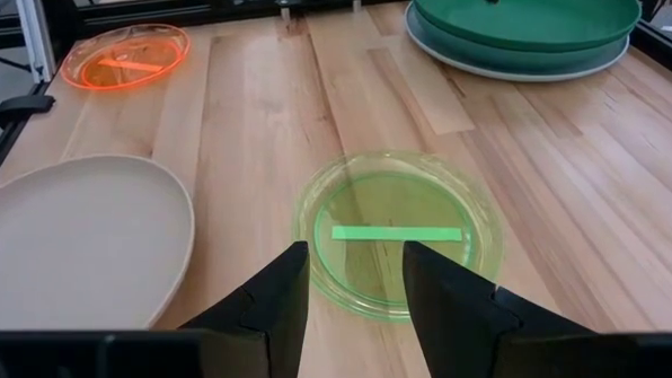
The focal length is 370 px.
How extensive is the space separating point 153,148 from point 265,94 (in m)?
0.131

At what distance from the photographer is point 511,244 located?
0.272m

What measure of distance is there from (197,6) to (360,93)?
0.999ft

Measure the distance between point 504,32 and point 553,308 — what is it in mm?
358

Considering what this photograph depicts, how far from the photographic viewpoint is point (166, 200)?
0.290 meters

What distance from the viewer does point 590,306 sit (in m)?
0.240

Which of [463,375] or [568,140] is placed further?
[568,140]

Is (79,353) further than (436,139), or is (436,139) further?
(436,139)

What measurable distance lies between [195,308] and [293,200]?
0.365 ft

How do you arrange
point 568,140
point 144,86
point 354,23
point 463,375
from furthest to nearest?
point 354,23 → point 144,86 → point 568,140 → point 463,375

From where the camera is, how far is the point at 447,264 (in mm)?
89

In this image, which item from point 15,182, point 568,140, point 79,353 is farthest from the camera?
point 568,140

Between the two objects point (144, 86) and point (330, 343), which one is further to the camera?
point (144, 86)

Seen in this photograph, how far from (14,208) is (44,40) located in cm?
27.3

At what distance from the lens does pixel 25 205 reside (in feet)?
0.963

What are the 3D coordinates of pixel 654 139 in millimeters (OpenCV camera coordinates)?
(293, -46, 342)

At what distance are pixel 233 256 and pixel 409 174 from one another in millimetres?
161

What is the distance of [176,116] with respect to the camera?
38.5 centimetres

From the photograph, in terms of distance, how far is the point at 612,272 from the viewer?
25.6 cm

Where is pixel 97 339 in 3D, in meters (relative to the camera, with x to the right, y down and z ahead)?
(-0.022, 0.014, 0.033)

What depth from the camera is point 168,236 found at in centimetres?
28.2

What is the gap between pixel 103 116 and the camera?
0.389m

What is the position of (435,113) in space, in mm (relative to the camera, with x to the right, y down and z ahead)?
(101, -76, 374)
